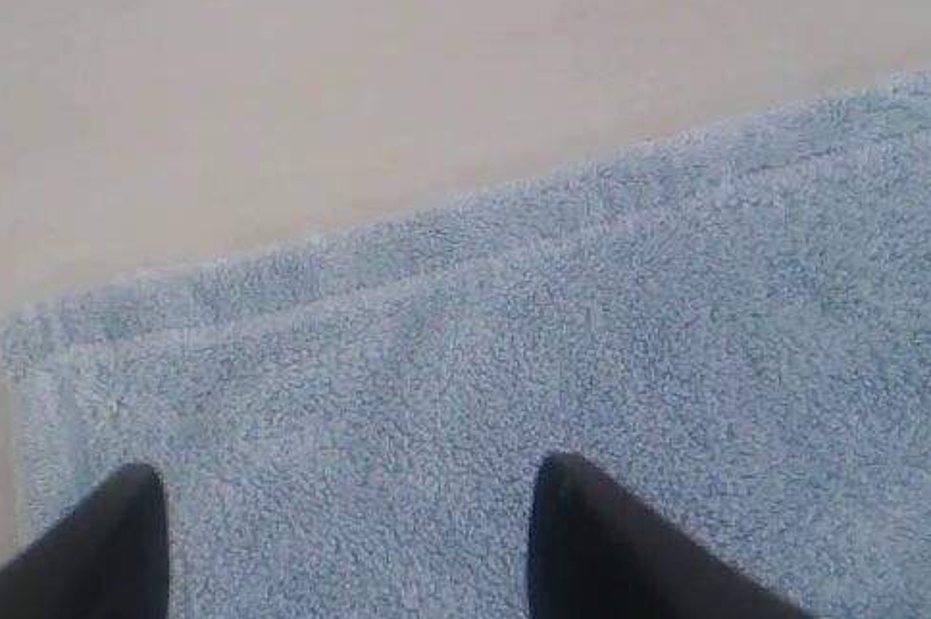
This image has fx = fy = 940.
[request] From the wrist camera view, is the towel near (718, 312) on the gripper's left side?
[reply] No.
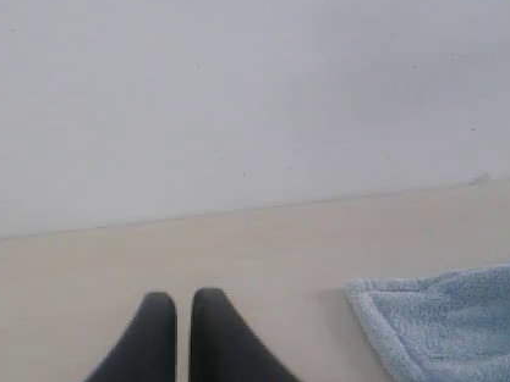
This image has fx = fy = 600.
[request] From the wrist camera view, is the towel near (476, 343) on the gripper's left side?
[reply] No.
